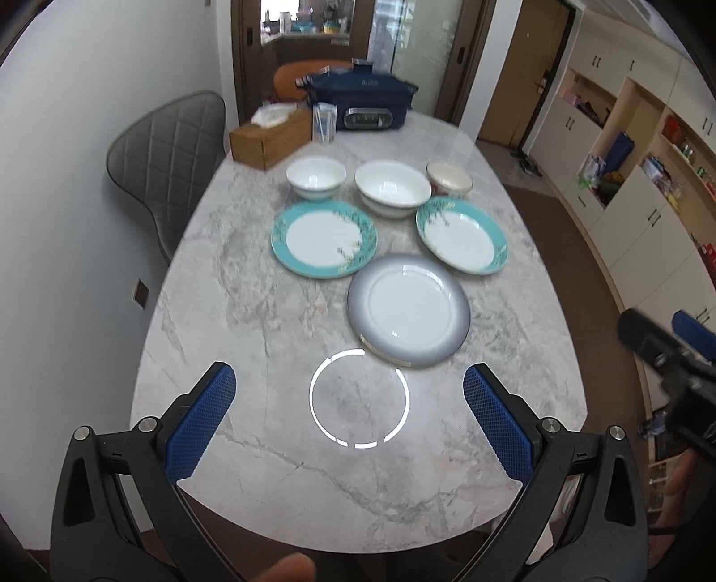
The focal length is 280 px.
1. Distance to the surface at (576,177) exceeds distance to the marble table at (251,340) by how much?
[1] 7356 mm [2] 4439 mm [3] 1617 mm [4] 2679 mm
3
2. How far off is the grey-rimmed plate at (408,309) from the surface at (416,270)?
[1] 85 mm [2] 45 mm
1
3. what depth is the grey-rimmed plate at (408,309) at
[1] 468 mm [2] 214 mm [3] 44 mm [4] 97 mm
1
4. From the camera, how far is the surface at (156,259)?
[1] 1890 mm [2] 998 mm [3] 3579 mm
2
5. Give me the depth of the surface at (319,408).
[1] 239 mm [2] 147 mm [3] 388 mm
3
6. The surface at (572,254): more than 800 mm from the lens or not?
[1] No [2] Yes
2
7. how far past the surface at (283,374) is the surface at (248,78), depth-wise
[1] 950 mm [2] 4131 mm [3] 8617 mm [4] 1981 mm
1
